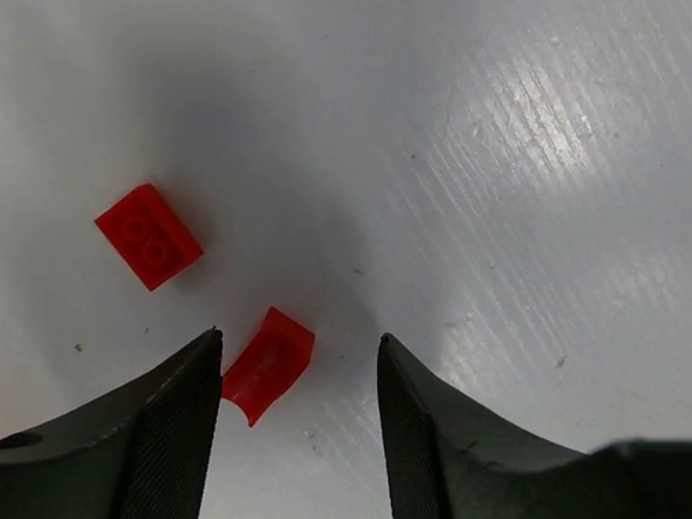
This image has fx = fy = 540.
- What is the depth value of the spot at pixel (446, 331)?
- It's 153 mm away.
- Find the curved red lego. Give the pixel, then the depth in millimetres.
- (268, 365), 146 mm
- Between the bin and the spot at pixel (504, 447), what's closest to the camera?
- I don't see any bin in this image.
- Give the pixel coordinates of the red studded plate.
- (149, 235)
